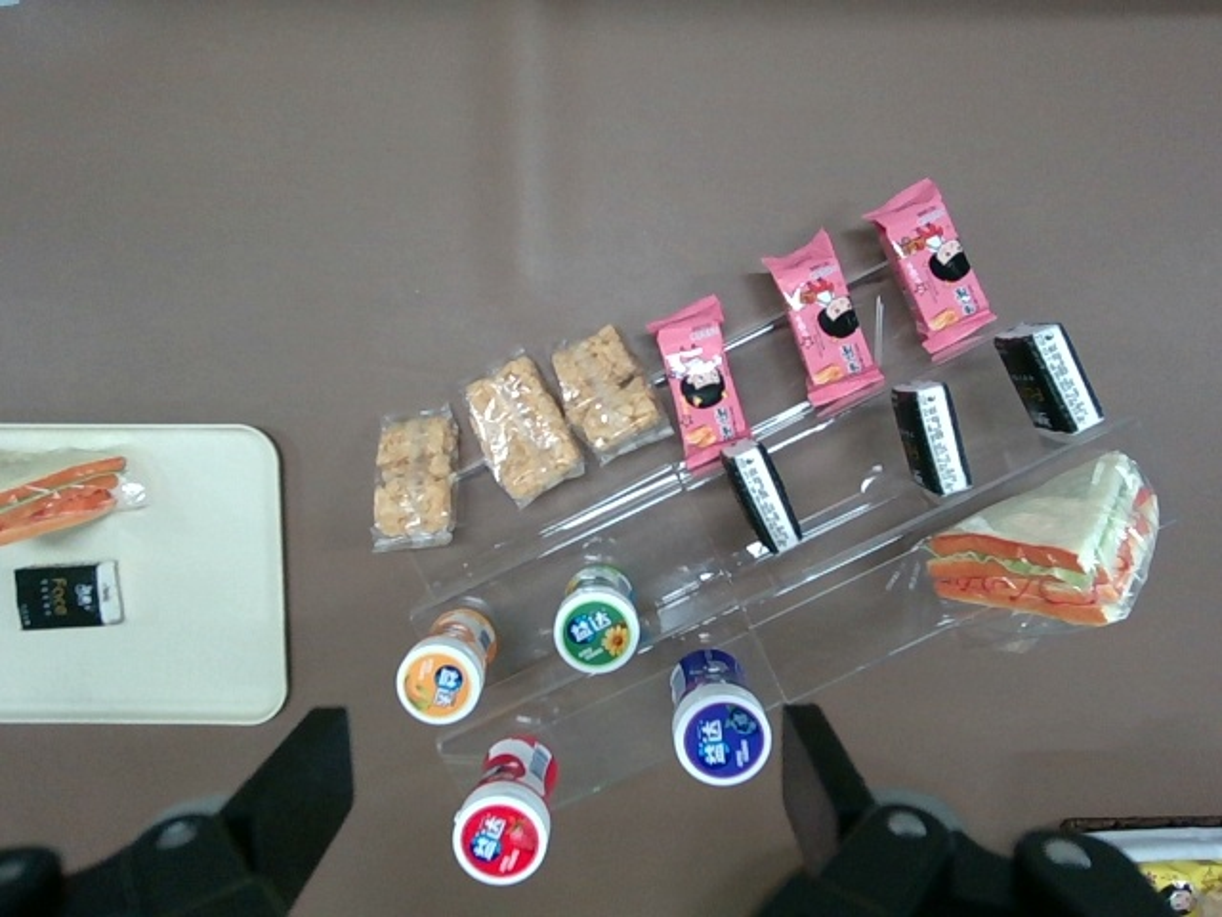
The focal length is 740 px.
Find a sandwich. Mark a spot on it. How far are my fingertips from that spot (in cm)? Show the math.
Where the fingertips would meet: pixel (573, 712), depth ≈ 15.5 cm
Sandwich: pixel (1062, 549), depth ≈ 38.9 cm
Ahead = object depth - fingertip depth = 38.9 - 15.5 = 23.4 cm
Right of the fingertips ≈ 24.6 cm
Down from the fingertips ≈ -0.6 cm
Straight-line distance = √(ahead² + right² + down²) = √(23.4² + 24.6² + (-0.6)²) = 34.0 cm
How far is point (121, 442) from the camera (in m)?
0.639
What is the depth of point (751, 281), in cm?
62.3
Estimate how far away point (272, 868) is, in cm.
10.6
